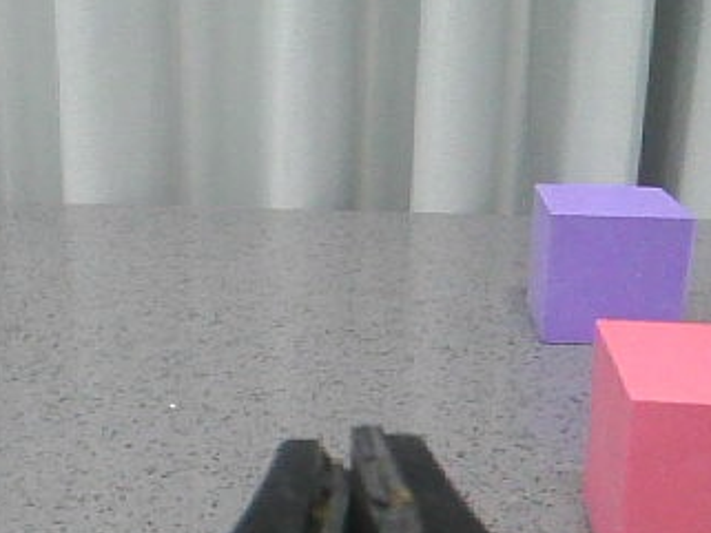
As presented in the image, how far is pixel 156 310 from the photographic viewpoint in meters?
0.515

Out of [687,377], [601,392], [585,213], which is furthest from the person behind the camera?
[585,213]

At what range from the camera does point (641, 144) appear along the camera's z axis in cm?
72.4

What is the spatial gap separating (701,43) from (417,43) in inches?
7.03

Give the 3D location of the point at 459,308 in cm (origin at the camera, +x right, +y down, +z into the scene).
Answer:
(5.0, 2.0, 52.6)

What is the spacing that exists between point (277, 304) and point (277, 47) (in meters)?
0.224

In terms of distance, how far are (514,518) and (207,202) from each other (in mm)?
455

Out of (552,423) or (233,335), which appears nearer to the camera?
(552,423)

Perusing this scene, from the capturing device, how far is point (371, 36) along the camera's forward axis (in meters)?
0.716

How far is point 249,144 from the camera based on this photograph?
0.727 m

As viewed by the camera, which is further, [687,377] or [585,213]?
[585,213]

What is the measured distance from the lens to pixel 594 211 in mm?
471

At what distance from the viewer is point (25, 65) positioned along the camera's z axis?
727 millimetres

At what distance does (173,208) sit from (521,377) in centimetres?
33.5

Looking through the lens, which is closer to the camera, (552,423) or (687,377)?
(687,377)

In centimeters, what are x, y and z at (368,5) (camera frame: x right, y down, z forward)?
(0.9, -17.1, 71.1)

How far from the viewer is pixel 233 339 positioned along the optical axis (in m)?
0.481

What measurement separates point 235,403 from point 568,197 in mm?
183

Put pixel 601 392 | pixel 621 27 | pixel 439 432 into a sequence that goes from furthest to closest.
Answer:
1. pixel 621 27
2. pixel 439 432
3. pixel 601 392

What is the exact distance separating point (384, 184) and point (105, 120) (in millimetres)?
190

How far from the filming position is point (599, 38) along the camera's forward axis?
2.258 ft

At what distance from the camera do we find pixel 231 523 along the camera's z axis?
33.1cm

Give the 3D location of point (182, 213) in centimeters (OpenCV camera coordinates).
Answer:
(-11.1, -3.4, 69.8)
